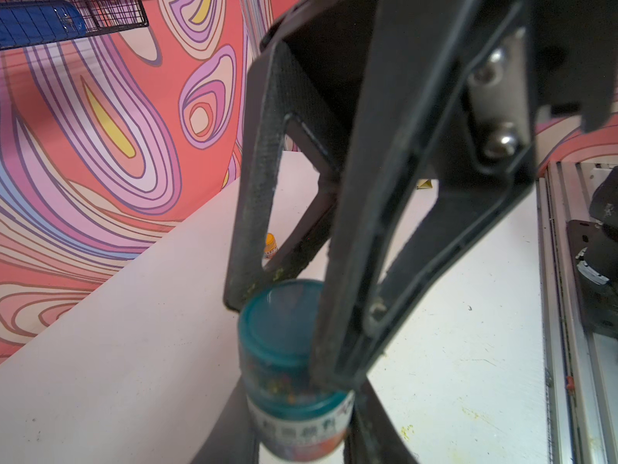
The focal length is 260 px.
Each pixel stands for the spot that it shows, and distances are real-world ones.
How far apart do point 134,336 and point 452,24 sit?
514 millimetres

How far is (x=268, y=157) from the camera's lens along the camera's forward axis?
8.1cm

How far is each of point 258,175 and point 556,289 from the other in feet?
1.525

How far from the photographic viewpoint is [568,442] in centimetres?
25.8

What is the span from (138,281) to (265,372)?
0.555 m

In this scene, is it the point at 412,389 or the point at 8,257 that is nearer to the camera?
the point at 412,389

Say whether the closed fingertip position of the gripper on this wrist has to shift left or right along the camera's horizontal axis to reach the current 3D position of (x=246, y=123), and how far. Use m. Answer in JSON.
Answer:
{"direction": "left", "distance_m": 0.017}

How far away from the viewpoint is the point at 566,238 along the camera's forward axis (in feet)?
1.402

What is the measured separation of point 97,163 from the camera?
487 millimetres

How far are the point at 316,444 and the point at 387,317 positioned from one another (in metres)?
0.037

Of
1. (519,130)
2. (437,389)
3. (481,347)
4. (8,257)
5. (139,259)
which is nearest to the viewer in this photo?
(519,130)

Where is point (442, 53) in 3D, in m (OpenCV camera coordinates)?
(0.023, -0.028, 0.045)

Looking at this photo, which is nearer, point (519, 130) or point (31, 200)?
point (519, 130)

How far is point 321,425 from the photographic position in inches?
2.62

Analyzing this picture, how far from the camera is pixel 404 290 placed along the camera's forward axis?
0.067 metres

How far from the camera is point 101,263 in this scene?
0.520 meters

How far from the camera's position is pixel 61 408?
34.3 centimetres

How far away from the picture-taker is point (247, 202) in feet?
0.259

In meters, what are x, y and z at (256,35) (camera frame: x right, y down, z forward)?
(-0.153, -0.530, 0.734)

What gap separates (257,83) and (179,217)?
651mm

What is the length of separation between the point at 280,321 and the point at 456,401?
12.29 inches

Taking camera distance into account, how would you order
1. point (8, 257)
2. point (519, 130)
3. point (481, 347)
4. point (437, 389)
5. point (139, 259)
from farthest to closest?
point (139, 259) → point (8, 257) → point (481, 347) → point (437, 389) → point (519, 130)

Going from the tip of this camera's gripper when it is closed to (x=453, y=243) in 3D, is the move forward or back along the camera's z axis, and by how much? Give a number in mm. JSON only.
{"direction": "back", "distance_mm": 23}

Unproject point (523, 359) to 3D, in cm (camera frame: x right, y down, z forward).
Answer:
(24.6, 13.7, 31.2)

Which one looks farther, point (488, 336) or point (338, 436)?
point (488, 336)

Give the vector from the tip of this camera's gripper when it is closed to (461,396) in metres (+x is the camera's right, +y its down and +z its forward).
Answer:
(0.169, 0.118, 0.196)

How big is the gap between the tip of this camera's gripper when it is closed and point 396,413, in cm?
25.5
